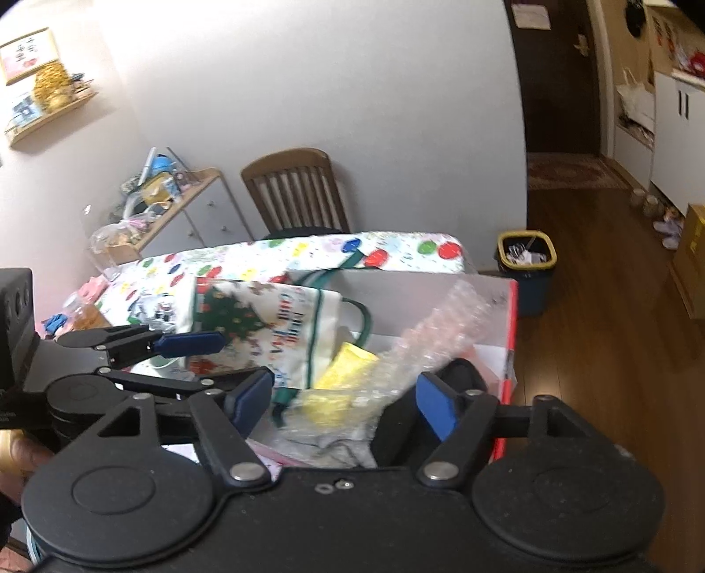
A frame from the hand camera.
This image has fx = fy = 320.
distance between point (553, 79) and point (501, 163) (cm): 176.8
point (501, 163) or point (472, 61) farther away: point (501, 163)
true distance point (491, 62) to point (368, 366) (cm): 109.0
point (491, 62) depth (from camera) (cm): 80.3
